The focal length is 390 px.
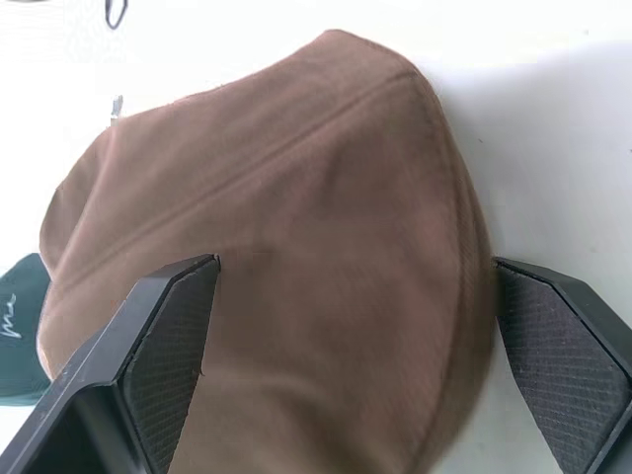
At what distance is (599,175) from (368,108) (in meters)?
0.053

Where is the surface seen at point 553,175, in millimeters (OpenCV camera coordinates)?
(55, -15, 89)

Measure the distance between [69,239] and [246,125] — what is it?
0.310 ft

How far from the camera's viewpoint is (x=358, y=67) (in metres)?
0.100

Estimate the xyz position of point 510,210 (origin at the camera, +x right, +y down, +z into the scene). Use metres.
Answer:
(0.046, -0.007, 0.092)

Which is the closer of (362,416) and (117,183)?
(362,416)

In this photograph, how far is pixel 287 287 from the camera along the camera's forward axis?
0.100 metres

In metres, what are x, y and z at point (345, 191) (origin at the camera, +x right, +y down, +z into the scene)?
(0.007, -0.012, 0.096)

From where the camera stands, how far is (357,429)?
3.48 inches

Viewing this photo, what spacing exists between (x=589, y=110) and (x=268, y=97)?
8.0cm

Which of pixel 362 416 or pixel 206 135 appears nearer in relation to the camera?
pixel 362 416

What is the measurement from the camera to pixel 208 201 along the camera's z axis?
0.364ft

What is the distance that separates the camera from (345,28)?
0.469 ft

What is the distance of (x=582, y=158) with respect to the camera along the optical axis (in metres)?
0.086

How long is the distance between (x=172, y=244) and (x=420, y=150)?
7.4 centimetres

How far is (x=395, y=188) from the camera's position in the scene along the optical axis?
0.092m

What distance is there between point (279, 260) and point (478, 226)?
1.92 inches

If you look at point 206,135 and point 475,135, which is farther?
point 206,135

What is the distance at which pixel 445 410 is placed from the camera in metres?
0.083

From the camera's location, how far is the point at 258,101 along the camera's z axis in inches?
4.47

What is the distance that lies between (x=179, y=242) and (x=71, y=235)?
0.230 ft
